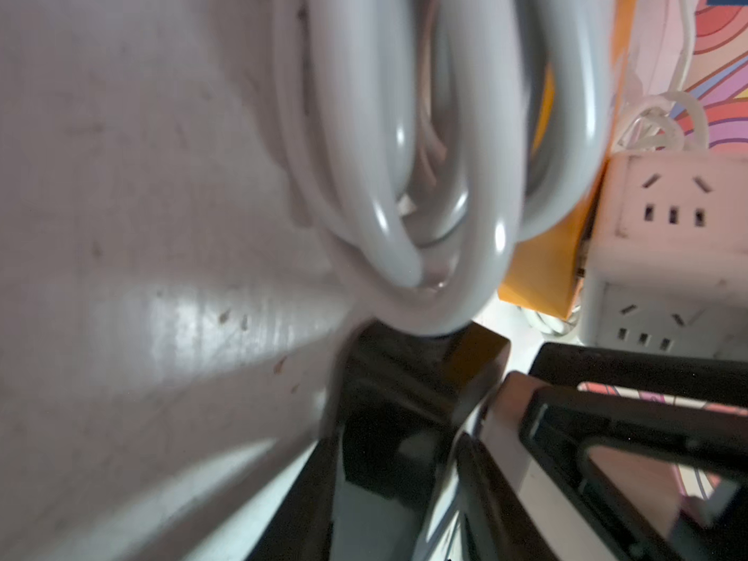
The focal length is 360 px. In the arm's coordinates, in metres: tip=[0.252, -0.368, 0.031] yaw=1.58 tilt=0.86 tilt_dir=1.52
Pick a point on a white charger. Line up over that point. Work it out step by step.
White charger: at (717, 274)
Spot straight below the gripper: (396, 458)
Error right in the image ≈ 0.075 m
Error up in the image ≈ 0.039 m
Image right, in the arm's axes = (cos(yaw), sin(yaw)) = (cos(1.58), sin(1.58)) = (-0.009, 1.000)
Image up, in the arm's axes = (-sin(yaw), cos(yaw)) = (-1.000, -0.009)
Move = error right * image right + error up * image up = 0.075 * (-0.009, 1.000) + 0.039 * (-1.000, -0.009) = (-0.040, 0.075) m
Target = tip + move = (0.252, -0.368) + (-0.040, 0.075) = (0.212, -0.293) m
Distance to move = sqrt((-0.040)^2 + 0.075^2) = 0.085 m
Lined up before moving (within 0.02 m)? 0.085 >= 0.02, so no
